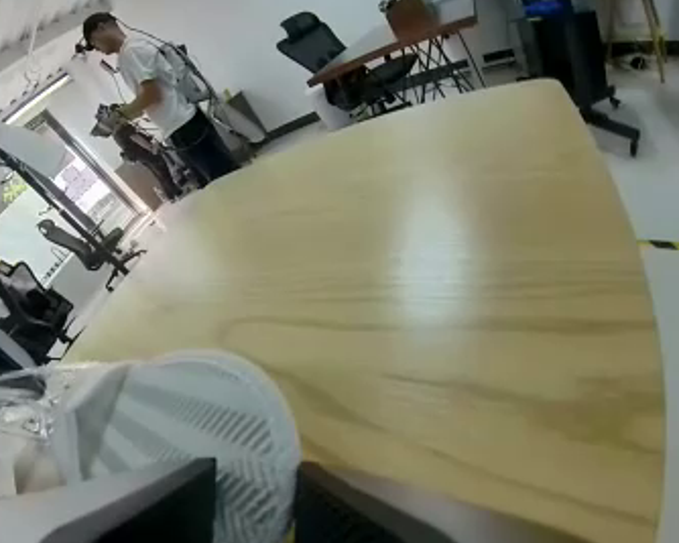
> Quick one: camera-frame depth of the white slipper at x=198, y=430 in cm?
11 cm.
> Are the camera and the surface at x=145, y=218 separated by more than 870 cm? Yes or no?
No.
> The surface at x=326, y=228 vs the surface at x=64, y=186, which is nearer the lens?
The surface at x=326, y=228.
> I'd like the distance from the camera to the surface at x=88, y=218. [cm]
386 cm.
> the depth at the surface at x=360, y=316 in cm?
18 cm.
